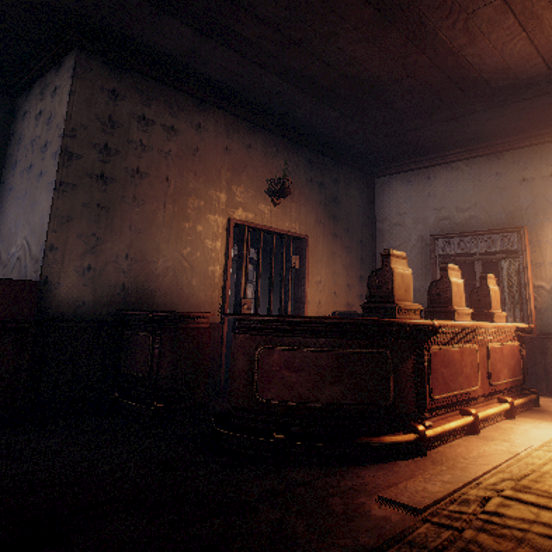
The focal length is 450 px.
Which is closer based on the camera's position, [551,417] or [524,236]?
[551,417]

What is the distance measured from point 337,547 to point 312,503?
473 millimetres

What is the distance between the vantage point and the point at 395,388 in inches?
142

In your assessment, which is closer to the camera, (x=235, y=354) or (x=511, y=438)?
(x=235, y=354)

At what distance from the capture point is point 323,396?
3.46 m

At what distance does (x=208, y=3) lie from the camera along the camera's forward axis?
4.09 metres

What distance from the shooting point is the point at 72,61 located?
466 cm

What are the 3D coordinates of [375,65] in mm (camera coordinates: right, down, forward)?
(1205, -2539, 5044)

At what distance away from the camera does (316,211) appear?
747 centimetres

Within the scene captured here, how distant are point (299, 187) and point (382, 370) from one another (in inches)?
167

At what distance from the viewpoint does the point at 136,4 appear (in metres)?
4.17

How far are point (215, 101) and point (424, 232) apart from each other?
4.44 m

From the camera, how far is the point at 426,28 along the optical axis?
4.31 m

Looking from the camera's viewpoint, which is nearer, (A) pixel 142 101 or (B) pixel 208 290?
(A) pixel 142 101

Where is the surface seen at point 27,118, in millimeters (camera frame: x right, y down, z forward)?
(-3121, -2000, 5511)

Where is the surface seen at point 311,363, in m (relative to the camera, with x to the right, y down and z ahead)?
(0.27, 0.62, 3.49)

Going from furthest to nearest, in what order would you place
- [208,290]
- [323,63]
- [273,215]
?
[273,215]
[208,290]
[323,63]

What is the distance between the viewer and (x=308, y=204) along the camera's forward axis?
7320 mm

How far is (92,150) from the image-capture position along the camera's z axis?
4760 mm

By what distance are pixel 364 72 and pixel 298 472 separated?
441 centimetres

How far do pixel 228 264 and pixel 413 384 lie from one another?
3.04 m

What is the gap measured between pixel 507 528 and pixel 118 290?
13.2ft

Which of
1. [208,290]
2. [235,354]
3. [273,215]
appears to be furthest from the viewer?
[273,215]
